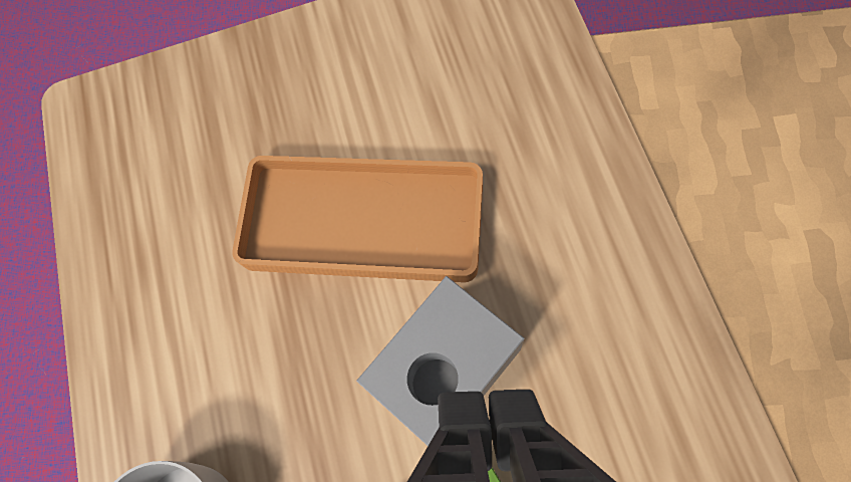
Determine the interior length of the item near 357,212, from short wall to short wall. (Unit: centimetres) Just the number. 11.9
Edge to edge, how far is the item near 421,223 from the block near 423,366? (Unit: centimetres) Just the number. 0.6
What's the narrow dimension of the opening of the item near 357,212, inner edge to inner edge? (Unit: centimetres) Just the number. 5.5
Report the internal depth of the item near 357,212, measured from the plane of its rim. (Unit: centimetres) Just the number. 1.1
